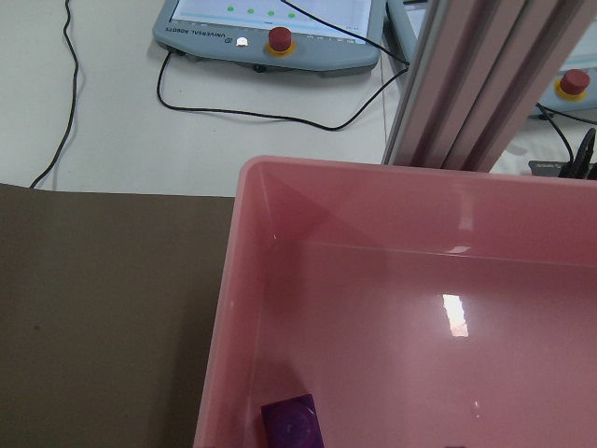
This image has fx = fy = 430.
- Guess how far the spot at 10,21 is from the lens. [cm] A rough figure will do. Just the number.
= 63
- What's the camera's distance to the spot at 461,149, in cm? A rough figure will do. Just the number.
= 25
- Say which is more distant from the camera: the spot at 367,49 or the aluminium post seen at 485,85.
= spot at 367,49
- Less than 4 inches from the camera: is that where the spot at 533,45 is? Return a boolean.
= False
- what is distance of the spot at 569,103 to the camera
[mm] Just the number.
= 512
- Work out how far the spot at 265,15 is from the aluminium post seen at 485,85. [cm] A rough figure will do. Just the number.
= 46
